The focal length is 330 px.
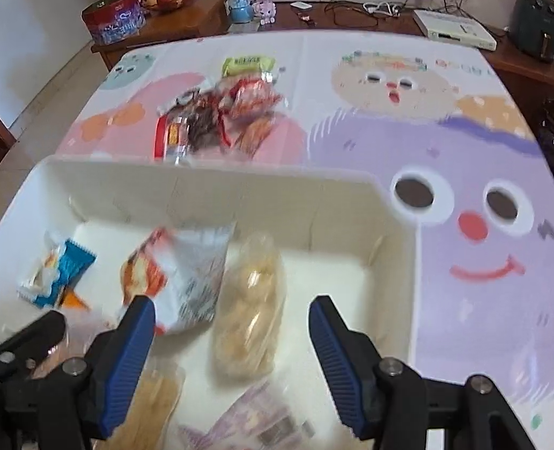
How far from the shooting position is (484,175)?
0.297 meters

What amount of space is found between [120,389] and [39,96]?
2509 mm

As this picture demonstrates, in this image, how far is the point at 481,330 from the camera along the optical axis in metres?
0.217

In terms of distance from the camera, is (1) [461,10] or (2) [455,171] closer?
(2) [455,171]

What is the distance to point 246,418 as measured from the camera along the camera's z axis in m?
0.173

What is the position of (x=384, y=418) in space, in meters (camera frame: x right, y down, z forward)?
(0.027, 0.045, 0.064)

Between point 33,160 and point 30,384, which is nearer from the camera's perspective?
point 30,384

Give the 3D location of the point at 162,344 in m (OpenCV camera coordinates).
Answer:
(-0.087, 0.094, 0.233)

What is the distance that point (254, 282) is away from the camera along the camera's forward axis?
203 mm

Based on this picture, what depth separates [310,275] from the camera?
0.844 feet

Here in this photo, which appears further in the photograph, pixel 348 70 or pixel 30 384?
pixel 348 70

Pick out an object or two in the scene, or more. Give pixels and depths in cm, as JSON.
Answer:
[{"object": "blue packet", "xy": [58, 270], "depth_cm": 24.5}, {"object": "cartoon-print cloth", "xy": [471, 168], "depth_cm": 30.3}, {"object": "white bin", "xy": [208, 180], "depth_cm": 22.6}, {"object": "red-and-white packet", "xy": [182, 276], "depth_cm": 20.8}]

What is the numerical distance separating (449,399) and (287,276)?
193 mm

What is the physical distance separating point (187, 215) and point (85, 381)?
0.682 ft

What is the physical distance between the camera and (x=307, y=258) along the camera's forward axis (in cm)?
26.4

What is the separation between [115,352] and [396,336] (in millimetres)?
145

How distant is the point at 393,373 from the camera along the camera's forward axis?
0.076 m

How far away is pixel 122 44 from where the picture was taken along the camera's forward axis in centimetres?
103.1
